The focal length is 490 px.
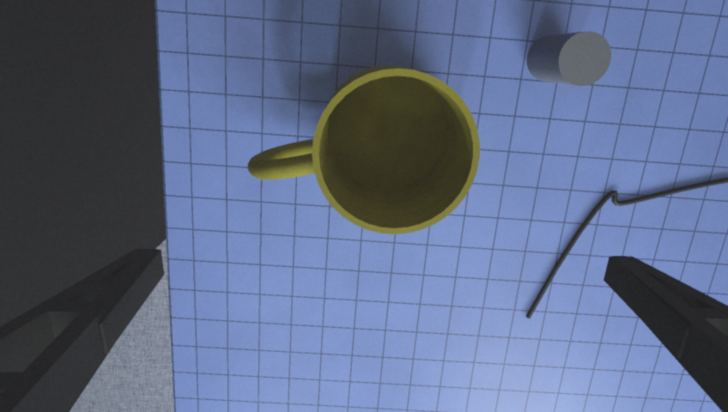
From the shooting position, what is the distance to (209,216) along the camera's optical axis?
0.991ft

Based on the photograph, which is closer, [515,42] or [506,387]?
[515,42]

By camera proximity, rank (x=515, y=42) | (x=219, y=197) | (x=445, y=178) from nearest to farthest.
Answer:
(x=445, y=178), (x=515, y=42), (x=219, y=197)

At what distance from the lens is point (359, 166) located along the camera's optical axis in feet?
0.950

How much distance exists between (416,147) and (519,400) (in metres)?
0.199

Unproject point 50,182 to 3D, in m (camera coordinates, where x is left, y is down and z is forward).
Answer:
(0.424, -0.032, 0.657)

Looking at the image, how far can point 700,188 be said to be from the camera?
0.988 ft

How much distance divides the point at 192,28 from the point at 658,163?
0.284m

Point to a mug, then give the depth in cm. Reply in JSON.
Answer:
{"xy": [386, 151], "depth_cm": 28.7}

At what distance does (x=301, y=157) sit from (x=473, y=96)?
116 millimetres

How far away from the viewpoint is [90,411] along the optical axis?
1.303 metres

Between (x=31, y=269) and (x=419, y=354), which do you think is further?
(x=31, y=269)

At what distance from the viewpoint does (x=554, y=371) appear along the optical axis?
339 mm

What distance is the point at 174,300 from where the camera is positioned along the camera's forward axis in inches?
12.55

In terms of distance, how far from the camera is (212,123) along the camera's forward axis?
0.285 meters

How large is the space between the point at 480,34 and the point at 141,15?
2.706ft

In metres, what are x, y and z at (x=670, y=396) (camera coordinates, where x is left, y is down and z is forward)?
(-0.218, 0.135, 0.346)

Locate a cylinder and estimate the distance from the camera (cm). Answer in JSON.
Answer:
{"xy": [569, 57], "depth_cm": 23.3}

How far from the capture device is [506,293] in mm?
320
